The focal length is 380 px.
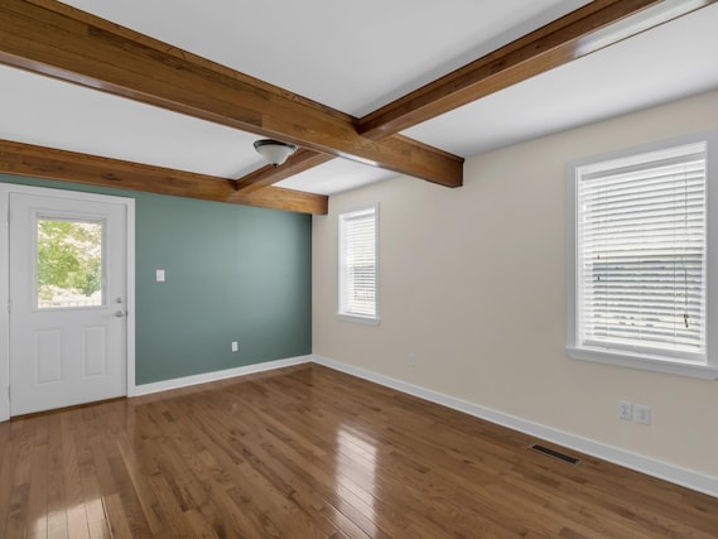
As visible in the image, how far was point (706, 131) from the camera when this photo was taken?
8.05ft

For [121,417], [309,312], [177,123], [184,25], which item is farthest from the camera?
[309,312]

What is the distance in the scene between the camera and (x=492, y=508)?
2.23 metres

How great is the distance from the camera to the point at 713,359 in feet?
7.95

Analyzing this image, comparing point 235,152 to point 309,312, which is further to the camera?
point 309,312

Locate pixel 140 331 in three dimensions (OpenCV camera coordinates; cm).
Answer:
(-244, 69, 414)

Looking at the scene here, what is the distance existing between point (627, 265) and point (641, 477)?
1.43m

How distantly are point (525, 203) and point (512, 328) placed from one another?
3.56 ft

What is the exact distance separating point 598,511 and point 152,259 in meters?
4.47

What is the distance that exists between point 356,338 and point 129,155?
3295mm

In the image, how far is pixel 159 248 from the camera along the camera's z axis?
427cm

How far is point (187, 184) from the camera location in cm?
422

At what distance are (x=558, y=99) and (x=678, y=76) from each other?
0.59 metres

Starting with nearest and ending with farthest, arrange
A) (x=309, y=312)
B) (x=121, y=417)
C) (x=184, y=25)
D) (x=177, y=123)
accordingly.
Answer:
(x=184, y=25) → (x=177, y=123) → (x=121, y=417) → (x=309, y=312)

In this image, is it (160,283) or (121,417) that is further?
(160,283)

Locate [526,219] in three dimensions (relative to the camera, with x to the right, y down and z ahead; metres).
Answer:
(1.42, -0.43, 3.30)

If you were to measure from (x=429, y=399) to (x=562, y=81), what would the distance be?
10.1 feet

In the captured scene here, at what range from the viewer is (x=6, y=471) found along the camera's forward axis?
8.10 ft

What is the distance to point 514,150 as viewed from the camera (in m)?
3.38

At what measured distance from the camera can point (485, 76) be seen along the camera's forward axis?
2.04 metres

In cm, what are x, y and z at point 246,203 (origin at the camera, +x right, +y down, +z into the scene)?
(-143, -83, 475)

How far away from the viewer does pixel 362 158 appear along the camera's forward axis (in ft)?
9.55

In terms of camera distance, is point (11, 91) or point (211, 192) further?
point (211, 192)
